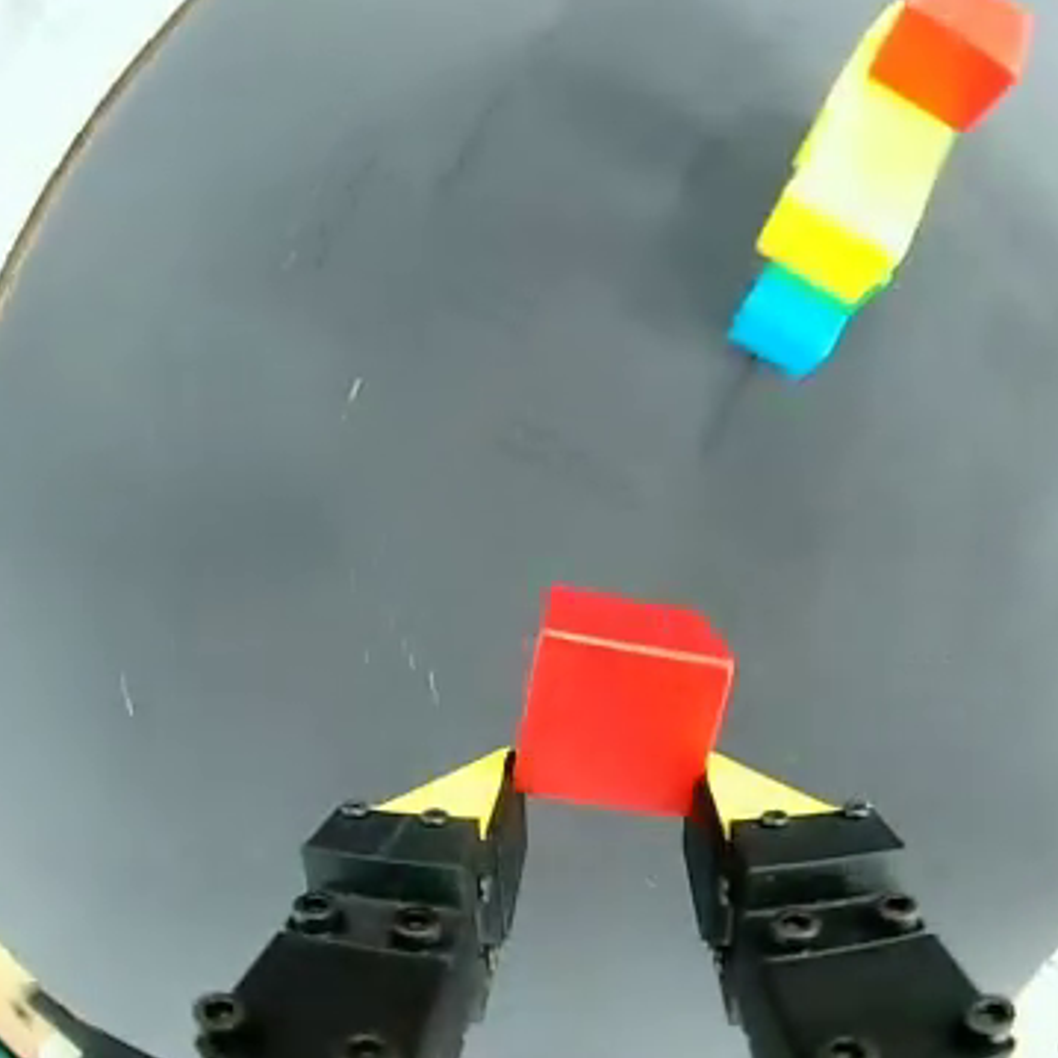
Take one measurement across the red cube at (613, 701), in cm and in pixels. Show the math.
True size ≈ 3.0 cm
Opposite edges: (530, 685), (718, 723)
Size in pixels = √((718 - 530)² + (723 - 685)²) = 192 px
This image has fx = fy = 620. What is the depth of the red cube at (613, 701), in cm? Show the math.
Distance = focal length × true size / size in pixels = 620 × 3.0 / 192 = 9.7 cm
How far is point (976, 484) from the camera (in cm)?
20.8
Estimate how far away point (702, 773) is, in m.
0.095
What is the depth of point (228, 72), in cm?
19.3
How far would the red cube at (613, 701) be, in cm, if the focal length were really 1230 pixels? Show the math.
Distance = focal length × true size / size in pixels = 1230 × 3.0 / 192 = 19.2 cm
